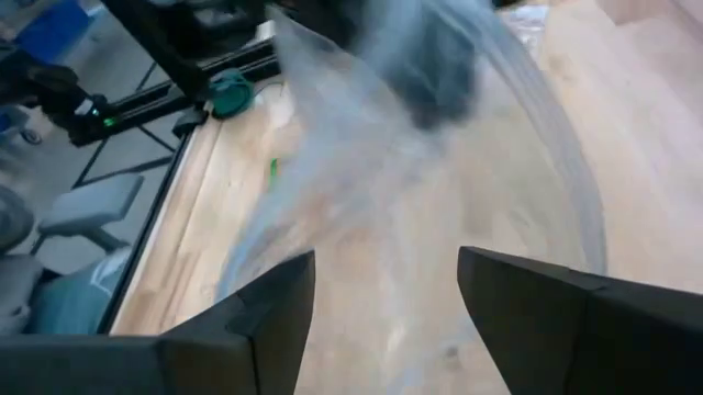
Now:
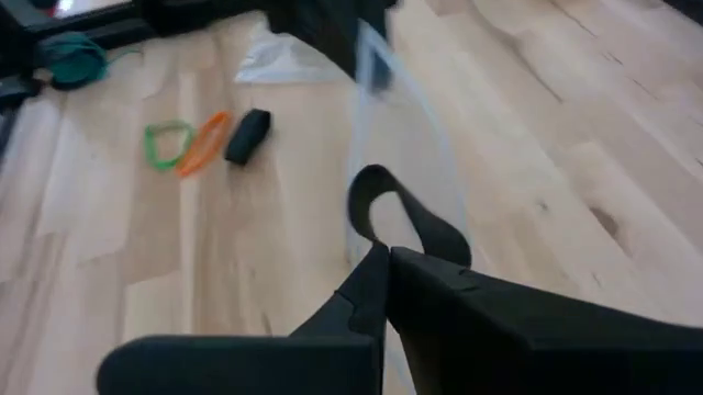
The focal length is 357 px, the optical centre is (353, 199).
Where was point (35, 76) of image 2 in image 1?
[204, 107]
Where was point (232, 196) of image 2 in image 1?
[334, 241]
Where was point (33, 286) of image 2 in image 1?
[169, 299]
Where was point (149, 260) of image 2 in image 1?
hidden
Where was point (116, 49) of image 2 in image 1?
[263, 81]
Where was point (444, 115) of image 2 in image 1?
[605, 165]
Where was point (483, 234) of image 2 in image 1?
hidden
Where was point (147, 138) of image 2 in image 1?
[272, 169]
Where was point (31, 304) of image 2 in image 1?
[165, 315]
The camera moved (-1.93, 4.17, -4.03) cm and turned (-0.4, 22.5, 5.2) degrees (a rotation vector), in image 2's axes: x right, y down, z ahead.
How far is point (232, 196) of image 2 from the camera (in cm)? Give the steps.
Match in image 1: (334, 241)
Lens distortion: small
With the camera's turn undone = (334, 241) rotated by (0.4, -22.5, -5.2) degrees = (187, 251)
Shift in y = 251 − 196 = 55 px
Pixels from centre = 251 − 199 = 52 px
Depth = (focal length × move down − pixels from centre × move ahead) / shift = (357 × 4.17 − 52 × (-4.03)) / 55 = (1488.69 − (-209.56)) / 55 = 1698.25 / 55 = 30.9 cm
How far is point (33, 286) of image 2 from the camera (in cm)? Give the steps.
Match in image 1: (169, 299)
Lens distortion: small
With the camera's turn undone = (169, 299) rotated by (0.4, -22.5, -5.2) degrees = (-52, 362)
Shift in x = -52 − 33 = -85 px
Pixels from centre = -52 − 353 = -405 px
Depth = (focal length × move right − pixels from centre × move ahead) / shift = (357 × (-1.93) − (-405) × (-4.03)) / (-85) = (-689.01 − 1632.15) / (-85) = -2321.16 / (-85) = 27.3 cm
